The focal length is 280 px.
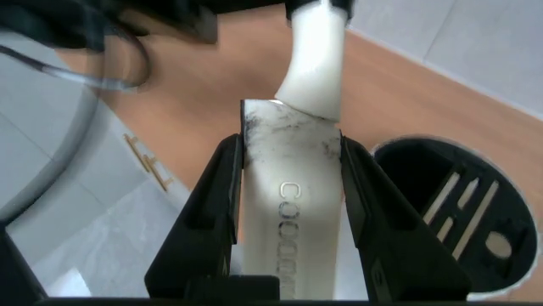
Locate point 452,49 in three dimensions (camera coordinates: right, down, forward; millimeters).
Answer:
(414, -234, 624)

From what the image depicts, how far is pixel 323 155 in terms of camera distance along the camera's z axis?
4.58 inches

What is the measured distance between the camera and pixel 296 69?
11.8cm

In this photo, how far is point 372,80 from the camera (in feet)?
2.233

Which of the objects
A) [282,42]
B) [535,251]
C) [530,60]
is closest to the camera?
[535,251]

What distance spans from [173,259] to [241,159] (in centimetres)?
5.5

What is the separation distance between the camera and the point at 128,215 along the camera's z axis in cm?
134.2

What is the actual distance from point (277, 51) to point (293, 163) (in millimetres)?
700

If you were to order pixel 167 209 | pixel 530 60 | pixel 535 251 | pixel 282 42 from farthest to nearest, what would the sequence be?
pixel 167 209
pixel 282 42
pixel 530 60
pixel 535 251

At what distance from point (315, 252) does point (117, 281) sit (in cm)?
137.7

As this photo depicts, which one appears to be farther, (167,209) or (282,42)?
(167,209)

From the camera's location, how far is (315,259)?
11.7cm

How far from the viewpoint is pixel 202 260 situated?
71mm

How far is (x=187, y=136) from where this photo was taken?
562 mm

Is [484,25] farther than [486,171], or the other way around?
[484,25]

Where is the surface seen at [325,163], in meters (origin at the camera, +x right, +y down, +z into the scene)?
(0.023, 0.005, 0.116)

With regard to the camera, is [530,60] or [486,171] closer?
[486,171]

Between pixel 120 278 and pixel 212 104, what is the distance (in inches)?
40.25

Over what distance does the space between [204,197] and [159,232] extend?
53.50 inches

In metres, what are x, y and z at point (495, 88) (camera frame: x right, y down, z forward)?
(0.503, -0.143, 0.613)

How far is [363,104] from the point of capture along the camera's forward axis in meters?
0.623

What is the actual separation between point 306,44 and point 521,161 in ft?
2.020

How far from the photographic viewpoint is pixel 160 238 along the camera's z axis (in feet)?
4.182
